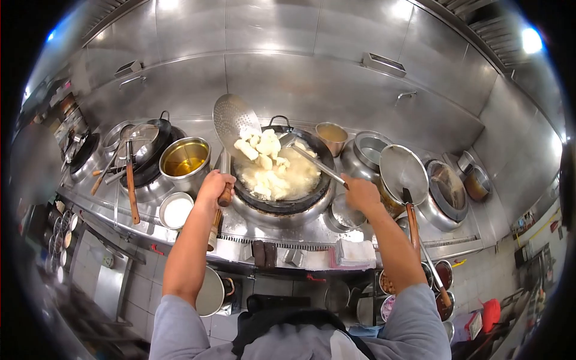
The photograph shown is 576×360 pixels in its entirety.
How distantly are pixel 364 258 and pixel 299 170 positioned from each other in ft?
1.414

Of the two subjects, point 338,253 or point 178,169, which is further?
point 178,169

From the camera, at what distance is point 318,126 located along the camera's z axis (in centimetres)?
102.6

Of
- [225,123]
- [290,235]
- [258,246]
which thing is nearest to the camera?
[258,246]

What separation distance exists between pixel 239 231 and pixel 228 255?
153mm

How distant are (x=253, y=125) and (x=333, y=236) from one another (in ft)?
1.999

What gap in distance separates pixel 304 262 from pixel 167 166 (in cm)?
71.5

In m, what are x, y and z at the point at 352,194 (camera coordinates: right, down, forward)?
(0.157, 0.026, 0.464)

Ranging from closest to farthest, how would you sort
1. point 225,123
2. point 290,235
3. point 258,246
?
point 258,246
point 225,123
point 290,235

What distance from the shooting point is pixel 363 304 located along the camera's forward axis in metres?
0.755

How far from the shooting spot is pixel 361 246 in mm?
660

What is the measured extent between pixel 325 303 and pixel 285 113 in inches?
50.77

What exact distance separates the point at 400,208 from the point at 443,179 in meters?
0.776

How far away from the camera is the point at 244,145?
0.688 m

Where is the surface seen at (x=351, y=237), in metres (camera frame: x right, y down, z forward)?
(0.265, 0.240, 0.780)

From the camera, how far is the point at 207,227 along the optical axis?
37.3 cm

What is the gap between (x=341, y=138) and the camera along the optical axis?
1.021 m

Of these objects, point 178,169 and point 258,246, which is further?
point 178,169

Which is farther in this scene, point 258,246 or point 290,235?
point 290,235

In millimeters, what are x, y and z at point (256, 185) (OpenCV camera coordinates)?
(-135, 3, 688)

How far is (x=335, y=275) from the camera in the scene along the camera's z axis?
102.3cm

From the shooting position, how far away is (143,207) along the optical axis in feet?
2.519

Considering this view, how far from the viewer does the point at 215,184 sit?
0.408 metres
